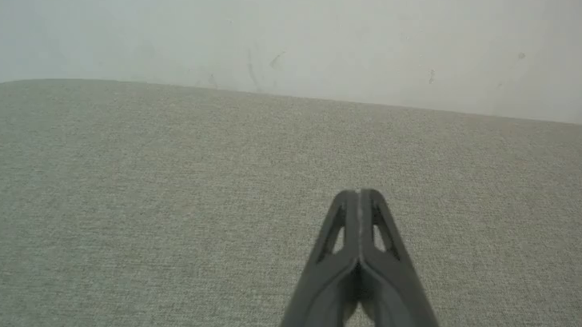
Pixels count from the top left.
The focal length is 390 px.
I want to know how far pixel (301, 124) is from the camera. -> 15.4 inches
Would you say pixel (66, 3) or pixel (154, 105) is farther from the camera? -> Pixel (66, 3)
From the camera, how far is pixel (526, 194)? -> 11.2 inches
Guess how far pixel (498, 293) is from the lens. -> 8.5 inches
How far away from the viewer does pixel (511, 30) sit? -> 19.8 inches
